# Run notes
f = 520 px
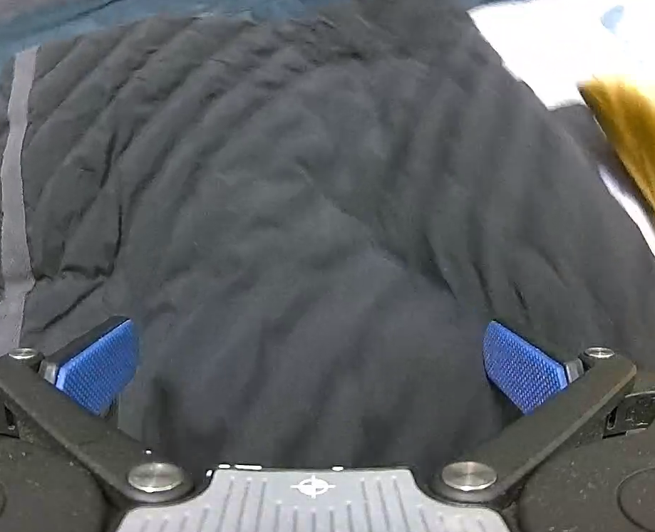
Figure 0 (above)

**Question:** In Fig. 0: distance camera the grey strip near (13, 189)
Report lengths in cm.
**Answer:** About 21.9 centimetres

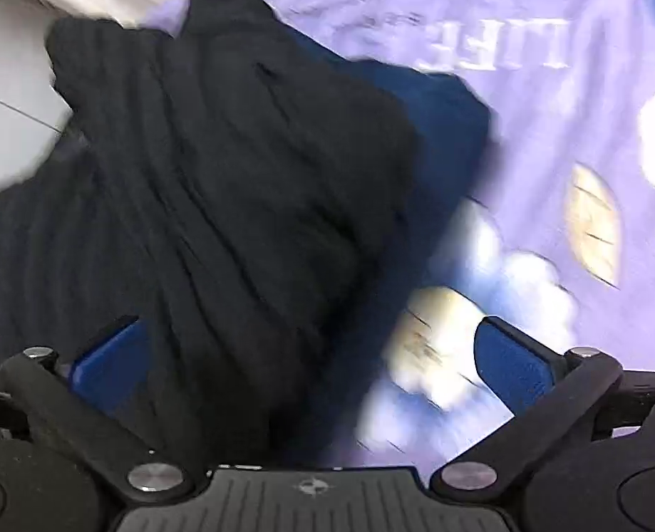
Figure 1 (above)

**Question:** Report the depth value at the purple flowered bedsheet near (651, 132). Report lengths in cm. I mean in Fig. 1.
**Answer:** About 23.5 centimetres

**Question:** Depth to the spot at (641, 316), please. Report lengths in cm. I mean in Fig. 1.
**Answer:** About 21.8 centimetres

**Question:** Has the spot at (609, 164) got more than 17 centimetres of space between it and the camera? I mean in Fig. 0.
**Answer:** Yep

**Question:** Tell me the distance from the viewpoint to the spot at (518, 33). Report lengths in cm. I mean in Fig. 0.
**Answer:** About 35.1 centimetres

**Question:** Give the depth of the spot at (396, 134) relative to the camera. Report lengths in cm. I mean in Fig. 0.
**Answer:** About 22.9 centimetres

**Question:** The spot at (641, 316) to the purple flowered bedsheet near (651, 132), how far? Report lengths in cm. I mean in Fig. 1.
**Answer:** About 9.5 centimetres

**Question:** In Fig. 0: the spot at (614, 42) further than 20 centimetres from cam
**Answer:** Yep

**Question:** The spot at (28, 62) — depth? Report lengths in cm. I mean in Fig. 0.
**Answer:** About 26.3 centimetres

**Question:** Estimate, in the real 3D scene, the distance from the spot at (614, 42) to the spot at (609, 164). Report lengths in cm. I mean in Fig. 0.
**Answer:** About 13.9 centimetres

